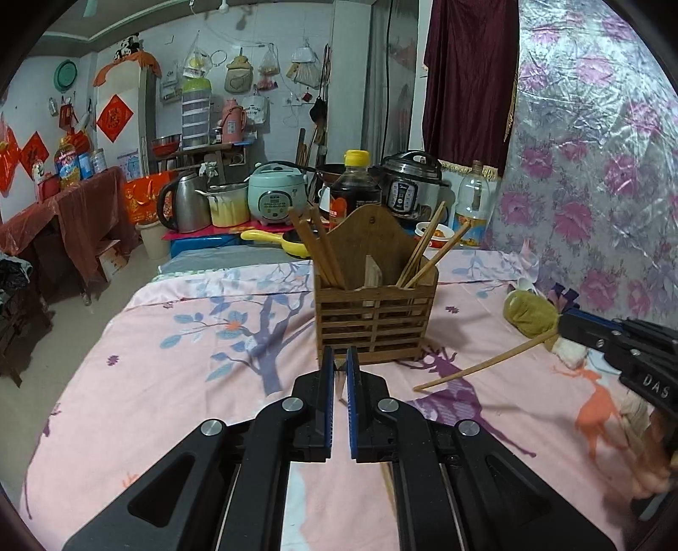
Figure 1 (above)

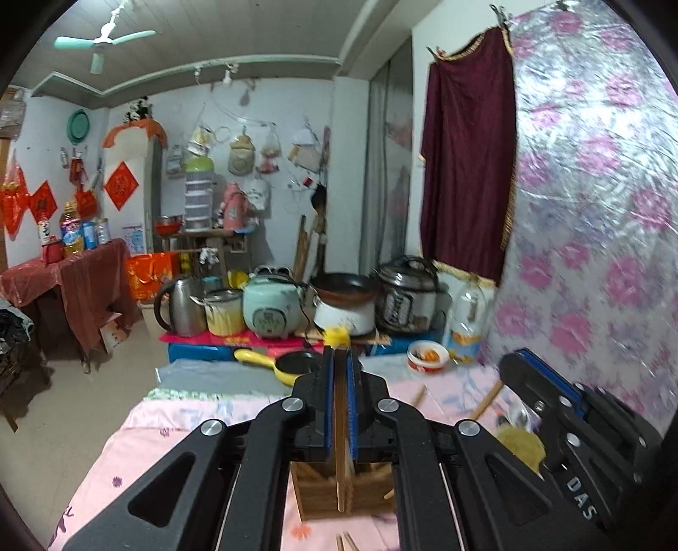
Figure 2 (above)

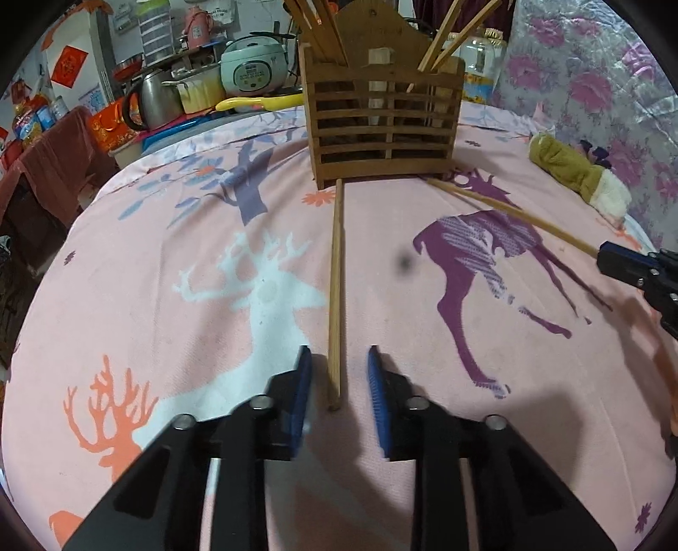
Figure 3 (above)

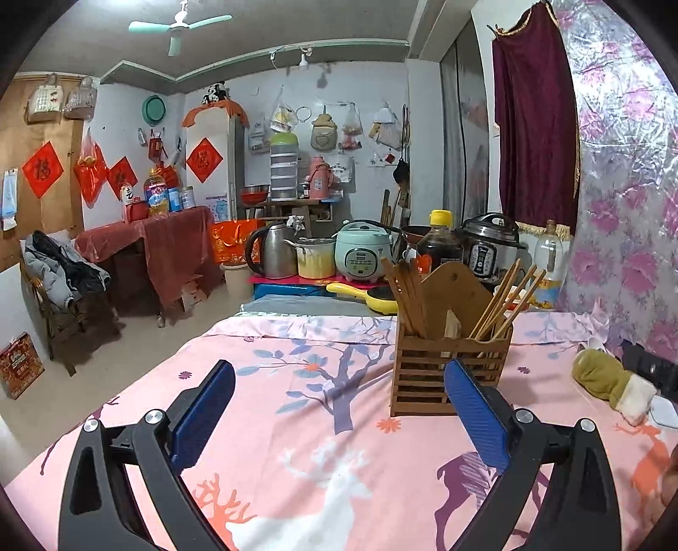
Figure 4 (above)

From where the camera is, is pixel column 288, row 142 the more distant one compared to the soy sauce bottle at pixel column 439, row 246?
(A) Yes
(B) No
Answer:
(A)
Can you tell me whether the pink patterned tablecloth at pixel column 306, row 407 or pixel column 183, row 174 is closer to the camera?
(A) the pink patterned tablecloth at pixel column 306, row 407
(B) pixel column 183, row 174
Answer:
(A)
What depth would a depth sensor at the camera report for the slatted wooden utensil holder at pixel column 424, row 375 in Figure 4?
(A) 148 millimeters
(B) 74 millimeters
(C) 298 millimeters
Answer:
(C)
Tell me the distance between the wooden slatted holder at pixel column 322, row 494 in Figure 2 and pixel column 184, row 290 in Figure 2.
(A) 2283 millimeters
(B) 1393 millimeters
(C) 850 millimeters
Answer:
(C)
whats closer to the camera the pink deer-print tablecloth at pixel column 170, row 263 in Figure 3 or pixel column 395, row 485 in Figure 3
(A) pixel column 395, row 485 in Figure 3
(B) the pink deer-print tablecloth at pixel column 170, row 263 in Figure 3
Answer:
(A)
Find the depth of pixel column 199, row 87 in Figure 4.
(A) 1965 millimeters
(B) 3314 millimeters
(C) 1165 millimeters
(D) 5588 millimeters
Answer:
(A)
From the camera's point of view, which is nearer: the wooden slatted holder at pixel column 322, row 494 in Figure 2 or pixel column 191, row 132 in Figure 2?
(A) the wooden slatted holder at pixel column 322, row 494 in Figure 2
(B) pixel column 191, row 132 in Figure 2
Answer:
(A)
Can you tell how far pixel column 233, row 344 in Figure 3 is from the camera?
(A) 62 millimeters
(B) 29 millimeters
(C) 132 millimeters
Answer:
(C)
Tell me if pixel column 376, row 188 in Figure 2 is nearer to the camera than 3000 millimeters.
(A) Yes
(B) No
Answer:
(A)
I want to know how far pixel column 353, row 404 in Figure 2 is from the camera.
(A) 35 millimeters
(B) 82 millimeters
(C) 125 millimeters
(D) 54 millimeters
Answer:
(B)
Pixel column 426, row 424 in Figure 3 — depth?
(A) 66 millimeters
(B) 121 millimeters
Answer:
(A)
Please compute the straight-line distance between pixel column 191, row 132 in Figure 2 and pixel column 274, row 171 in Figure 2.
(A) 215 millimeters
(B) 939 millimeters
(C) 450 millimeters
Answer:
(B)
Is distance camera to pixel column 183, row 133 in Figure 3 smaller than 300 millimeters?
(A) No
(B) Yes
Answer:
(A)
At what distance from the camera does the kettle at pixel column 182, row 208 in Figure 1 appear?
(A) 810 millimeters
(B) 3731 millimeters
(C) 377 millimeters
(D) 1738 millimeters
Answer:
(A)
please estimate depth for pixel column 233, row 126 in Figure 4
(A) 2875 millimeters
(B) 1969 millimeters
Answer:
(B)
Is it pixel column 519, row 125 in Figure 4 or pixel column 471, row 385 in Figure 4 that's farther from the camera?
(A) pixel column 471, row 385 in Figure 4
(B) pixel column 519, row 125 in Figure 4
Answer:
(B)
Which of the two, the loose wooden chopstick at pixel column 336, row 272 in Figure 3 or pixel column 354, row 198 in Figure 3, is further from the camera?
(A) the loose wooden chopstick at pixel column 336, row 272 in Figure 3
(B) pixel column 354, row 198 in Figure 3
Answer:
(B)
